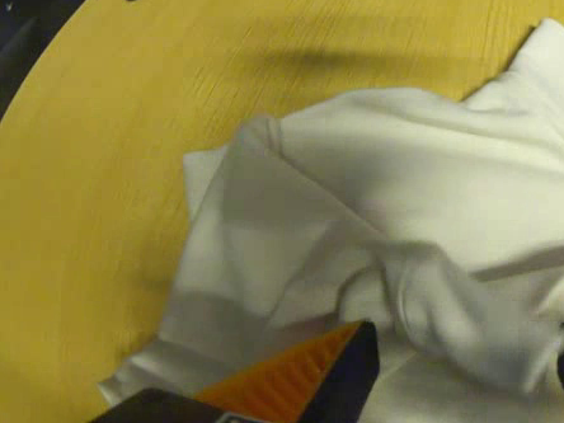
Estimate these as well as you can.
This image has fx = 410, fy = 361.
1. What's the camera depth reading for the surface at x=413, y=26? Report lengths in cm. Tell me briefly.
The camera is 23.8 centimeters from the surface at x=413, y=26.
2. In terms of depth, which comes first from the camera: the surface at x=281, y=249 or the surface at x=475, y=394? Tell me briefly.
The nearer one is the surface at x=475, y=394.
3. Estimate the distance between the camera and the surface at x=496, y=34. Report lengths in cm. Tell me briefly.
21.7 centimeters from the camera.
